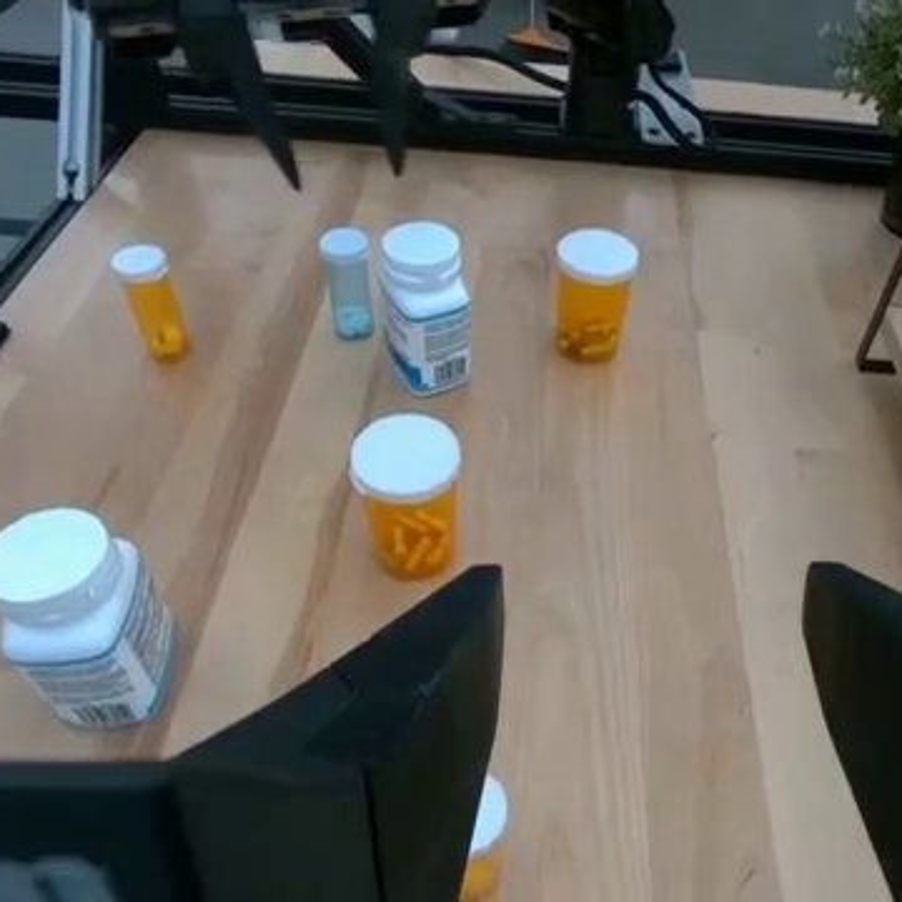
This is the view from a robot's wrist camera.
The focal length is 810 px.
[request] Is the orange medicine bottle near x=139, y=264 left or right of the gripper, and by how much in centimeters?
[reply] left by 23.6 cm
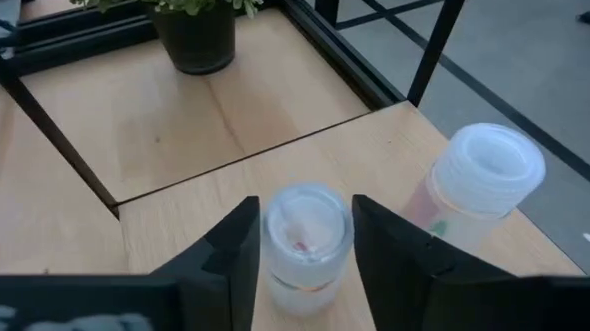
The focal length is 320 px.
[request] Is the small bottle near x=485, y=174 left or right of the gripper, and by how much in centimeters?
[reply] right by 6.6 cm
